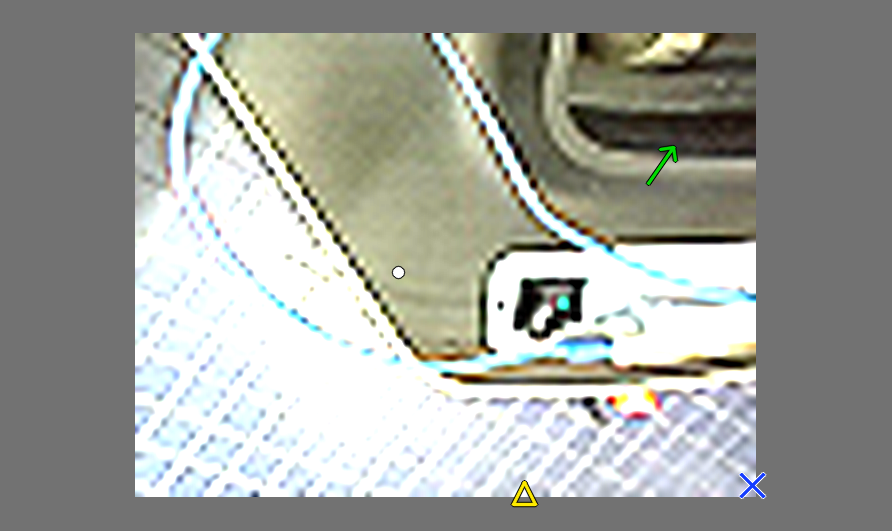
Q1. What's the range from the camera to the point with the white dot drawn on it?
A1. about 33.0cm

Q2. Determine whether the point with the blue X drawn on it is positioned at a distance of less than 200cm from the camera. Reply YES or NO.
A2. YES

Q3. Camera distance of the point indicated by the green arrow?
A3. about 34.0cm

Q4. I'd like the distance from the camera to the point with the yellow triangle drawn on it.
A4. about 92.3cm

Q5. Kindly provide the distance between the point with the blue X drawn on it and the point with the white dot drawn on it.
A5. about 95.5cm

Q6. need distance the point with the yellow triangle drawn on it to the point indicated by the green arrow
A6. about 68.4cm

